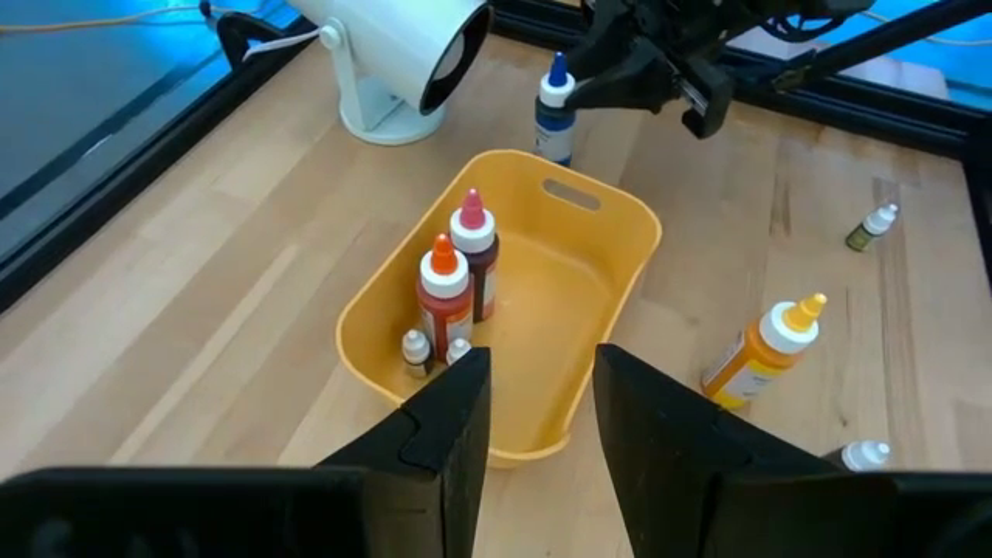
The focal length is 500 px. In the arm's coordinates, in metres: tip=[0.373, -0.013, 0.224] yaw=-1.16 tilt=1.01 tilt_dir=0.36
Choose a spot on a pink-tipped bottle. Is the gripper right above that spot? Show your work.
Pink-tipped bottle: pixel (473, 222)
Where the gripper would land: (487, 556)
Error right in the image ≈ -0.017 m
Error up in the image ≈ 0.160 m
Image right, in the arm's axes = (cos(yaw), sin(yaw)) = (cos(-1.16), sin(-1.16)) = (0.399, -0.917)
Image up, in the arm's axes = (-sin(yaw), cos(yaw)) = (0.917, 0.399)
Move = error right * image right + error up * image up = -0.017 * (0.399, -0.917) + 0.160 * (0.917, 0.399) = (0.140, 0.079) m
Goal = tip + move = (0.373, -0.013) + (0.140, 0.079) = (0.513, 0.066) m
Length of the move = sqrt(0.140^2 + 0.079^2) = 0.161 m
Lined up (within 0.02 m)? 0.161 >= 0.02, so no
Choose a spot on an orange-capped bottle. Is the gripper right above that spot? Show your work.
Orange-capped bottle: pixel (777, 338)
Where the gripper would land: (487, 556)
Error right in the image ≈ 0.159 m
Error up in the image ≈ 0.098 m
Image right, in the arm's axes = (cos(yaw), sin(yaw)) = (cos(-1.16), sin(-1.16)) = (0.399, -0.917)
Image up, in the arm's axes = (-sin(yaw), cos(yaw)) = (0.917, 0.399)
Move = error right * image right + error up * image up = 0.159 * (0.399, -0.917) + 0.098 * (0.917, 0.399) = (0.153, -0.107) m
Goal = tip + move = (0.373, -0.013) + (0.153, -0.107) = (0.526, -0.120) m
Length of the move = sqrt(0.153^2 + (-0.107)^2) = 0.187 m
Lined up (within 0.02 m)? 0.187 >= 0.02, so no
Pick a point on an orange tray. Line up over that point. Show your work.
Orange tray: pixel (580, 231)
Where the gripper would land: (487, 556)
Error right in the image ≈ 0.068 m
Error up in the image ≈ 0.220 m
Image right, in the arm's axes = (cos(yaw), sin(yaw)) = (cos(-1.16), sin(-1.16)) = (0.399, -0.917)
Image up, in the arm's axes = (-sin(yaw), cos(yaw)) = (0.917, 0.399)
Move = error right * image right + error up * image up = 0.068 * (0.399, -0.917) + 0.220 * (0.917, 0.399) = (0.229, 0.025) m
Goal = tip + move = (0.373, -0.013) + (0.229, 0.025) = (0.602, 0.012) m
Length of the move = sqrt(0.229^2 + 0.025^2) = 0.230 m
Lined up already (within 0.02 m)? 0.230 >= 0.02, so no
